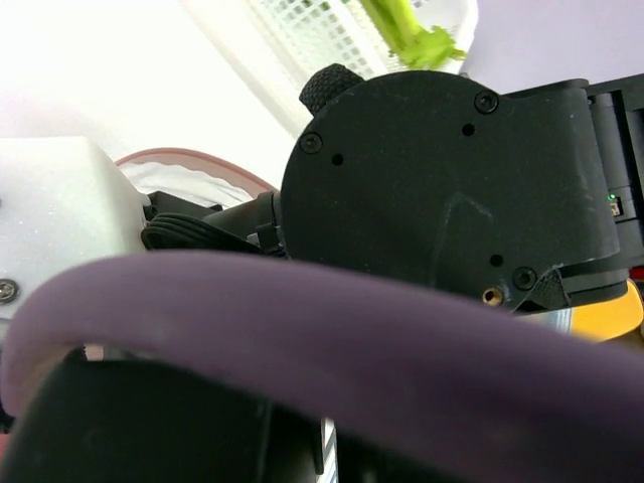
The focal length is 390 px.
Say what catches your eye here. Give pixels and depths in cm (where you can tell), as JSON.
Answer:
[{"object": "green stalk", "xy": [413, 35], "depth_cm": 40.8}, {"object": "purple cable", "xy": [302, 342]}, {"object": "tray", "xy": [302, 30], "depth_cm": 34.8}]

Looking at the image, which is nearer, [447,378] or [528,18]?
[447,378]

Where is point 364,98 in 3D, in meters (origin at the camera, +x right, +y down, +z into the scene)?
(0.009, -0.036, 0.098)

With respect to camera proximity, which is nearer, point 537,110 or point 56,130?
point 537,110

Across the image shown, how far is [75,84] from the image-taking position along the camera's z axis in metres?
0.263

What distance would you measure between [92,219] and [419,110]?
83 millimetres

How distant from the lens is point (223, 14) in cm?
35.1

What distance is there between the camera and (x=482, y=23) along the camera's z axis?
1.979 feet

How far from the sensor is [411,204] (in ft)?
0.324

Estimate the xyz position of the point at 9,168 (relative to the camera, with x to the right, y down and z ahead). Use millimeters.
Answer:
(-69, -16, 85)

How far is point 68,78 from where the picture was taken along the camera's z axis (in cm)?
26.0

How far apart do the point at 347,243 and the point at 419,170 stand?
2.5 centimetres

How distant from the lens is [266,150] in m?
0.367

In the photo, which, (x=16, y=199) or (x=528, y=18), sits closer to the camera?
(x=16, y=199)

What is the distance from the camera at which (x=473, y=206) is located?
96mm

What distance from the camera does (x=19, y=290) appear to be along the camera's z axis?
0.267 feet

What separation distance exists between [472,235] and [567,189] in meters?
0.024

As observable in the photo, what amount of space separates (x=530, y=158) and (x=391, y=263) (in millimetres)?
42
